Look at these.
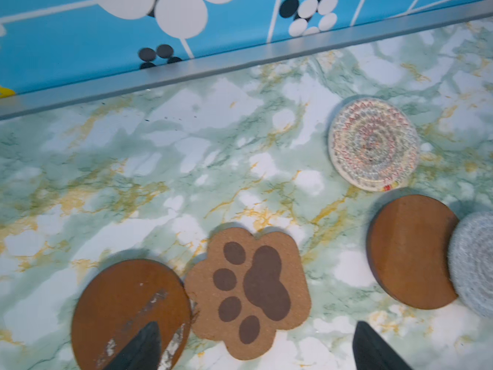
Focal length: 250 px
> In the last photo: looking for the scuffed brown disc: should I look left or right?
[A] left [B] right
B
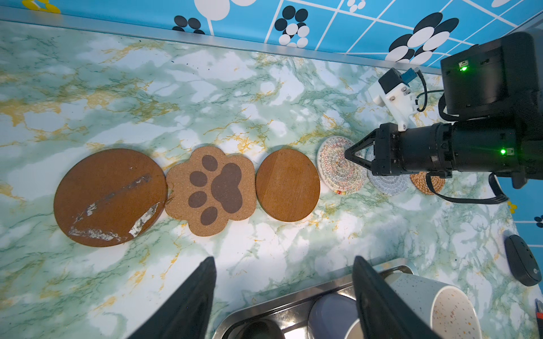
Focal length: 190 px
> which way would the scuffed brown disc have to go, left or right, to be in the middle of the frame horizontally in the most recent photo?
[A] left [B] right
B
